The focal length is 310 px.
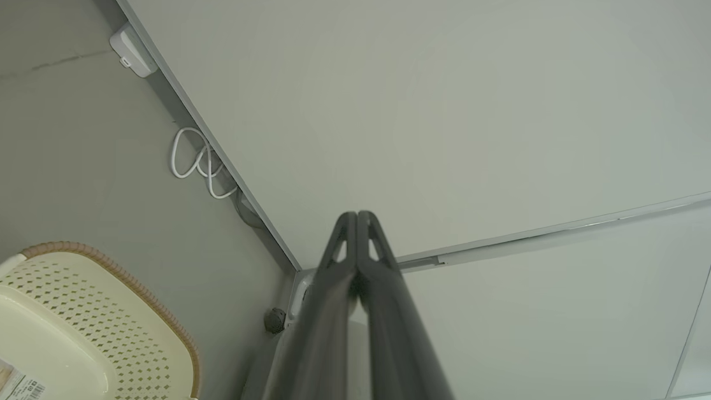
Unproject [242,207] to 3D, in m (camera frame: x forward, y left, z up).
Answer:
(0.885, 0.318, -0.022)

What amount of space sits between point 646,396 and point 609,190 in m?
1.183

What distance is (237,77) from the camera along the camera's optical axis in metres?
0.641

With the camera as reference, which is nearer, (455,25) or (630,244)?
(455,25)

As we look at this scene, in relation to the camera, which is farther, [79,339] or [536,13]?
[536,13]

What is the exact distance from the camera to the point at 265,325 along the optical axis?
857mm

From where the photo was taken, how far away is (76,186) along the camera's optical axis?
49.3cm

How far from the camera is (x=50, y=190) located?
1.496 feet

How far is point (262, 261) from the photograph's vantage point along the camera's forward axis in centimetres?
91.7

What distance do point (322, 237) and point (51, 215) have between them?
56.7cm

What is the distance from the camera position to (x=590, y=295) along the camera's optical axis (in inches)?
36.17

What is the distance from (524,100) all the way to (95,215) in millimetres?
816

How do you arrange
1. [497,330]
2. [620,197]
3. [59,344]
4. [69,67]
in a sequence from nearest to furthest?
[59,344] < [69,67] < [620,197] < [497,330]

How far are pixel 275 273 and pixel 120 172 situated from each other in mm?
518

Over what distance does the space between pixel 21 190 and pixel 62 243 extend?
0.197 meters

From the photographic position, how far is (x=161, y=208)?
637mm

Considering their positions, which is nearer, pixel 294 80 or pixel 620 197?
pixel 294 80

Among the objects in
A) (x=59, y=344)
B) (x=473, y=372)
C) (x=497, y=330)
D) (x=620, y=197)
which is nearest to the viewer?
(x=59, y=344)

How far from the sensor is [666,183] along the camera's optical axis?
0.693 meters

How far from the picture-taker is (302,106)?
666mm

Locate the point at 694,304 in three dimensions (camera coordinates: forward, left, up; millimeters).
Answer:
(892, -1075, -333)

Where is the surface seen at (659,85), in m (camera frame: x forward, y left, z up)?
(0.573, -0.608, 0.231)

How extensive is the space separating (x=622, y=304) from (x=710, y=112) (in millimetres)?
624
